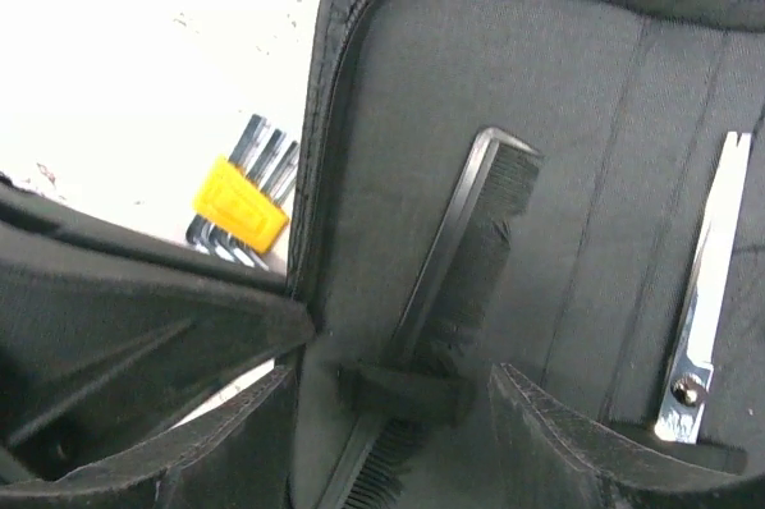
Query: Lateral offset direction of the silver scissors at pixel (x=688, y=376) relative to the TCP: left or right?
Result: right
